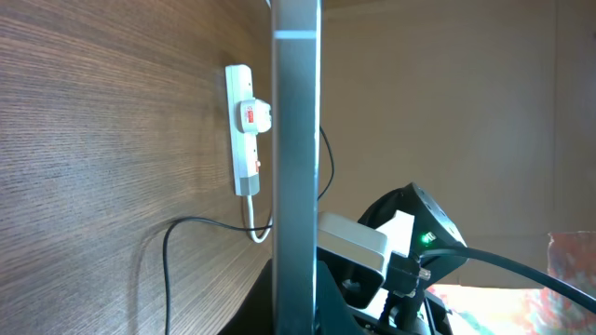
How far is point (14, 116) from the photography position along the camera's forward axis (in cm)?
18.2

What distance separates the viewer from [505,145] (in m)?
0.740

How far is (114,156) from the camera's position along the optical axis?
9.93 inches

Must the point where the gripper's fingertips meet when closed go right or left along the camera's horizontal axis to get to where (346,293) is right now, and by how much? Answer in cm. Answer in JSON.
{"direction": "right", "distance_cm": 2.7}

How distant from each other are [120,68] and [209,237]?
22.7cm

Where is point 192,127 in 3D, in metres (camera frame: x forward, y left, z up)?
(0.364, 0.129, 0.050)

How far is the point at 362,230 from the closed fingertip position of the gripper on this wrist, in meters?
0.065

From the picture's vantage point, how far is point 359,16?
2.504 ft

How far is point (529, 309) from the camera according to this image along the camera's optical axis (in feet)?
6.593

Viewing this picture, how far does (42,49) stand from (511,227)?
94.0 centimetres

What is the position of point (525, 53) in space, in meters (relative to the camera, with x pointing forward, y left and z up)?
(0.707, -0.536, 0.272)

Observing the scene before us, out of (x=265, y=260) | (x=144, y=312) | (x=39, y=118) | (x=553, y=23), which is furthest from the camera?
(x=553, y=23)

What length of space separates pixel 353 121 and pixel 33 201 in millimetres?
703

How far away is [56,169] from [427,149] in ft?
2.486

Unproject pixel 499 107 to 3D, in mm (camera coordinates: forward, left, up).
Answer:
(731, -490, 149)

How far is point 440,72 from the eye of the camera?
29.35 inches

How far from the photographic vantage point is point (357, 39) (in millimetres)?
772

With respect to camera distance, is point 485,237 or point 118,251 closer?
point 118,251

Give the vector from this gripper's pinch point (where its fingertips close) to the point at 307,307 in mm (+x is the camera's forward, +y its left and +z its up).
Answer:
(-37, -3, 7)

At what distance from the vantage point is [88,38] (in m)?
0.231

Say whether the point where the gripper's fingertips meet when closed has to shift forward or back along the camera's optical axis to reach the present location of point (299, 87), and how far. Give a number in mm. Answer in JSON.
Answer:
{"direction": "back", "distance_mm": 43}

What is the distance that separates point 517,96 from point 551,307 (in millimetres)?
2027

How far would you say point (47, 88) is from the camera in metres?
0.201

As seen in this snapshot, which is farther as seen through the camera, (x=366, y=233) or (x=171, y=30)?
(x=171, y=30)

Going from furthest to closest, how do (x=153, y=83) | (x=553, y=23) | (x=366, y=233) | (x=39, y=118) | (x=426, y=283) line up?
(x=553, y=23) > (x=153, y=83) > (x=426, y=283) > (x=39, y=118) > (x=366, y=233)

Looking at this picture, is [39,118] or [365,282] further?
[39,118]

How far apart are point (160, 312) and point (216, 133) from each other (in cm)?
22.9
